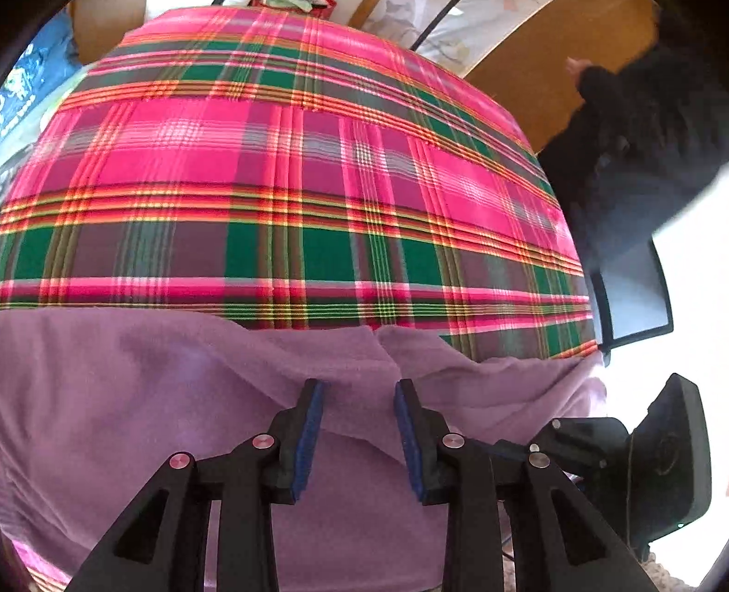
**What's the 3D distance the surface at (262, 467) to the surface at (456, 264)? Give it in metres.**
~0.22 m

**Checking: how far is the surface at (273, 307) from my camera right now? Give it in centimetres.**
~16 cm

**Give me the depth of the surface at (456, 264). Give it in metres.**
~0.24 m

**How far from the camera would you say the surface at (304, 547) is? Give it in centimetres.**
~11 cm

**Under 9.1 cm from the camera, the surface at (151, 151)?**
nope

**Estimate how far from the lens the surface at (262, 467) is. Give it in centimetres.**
~7 cm

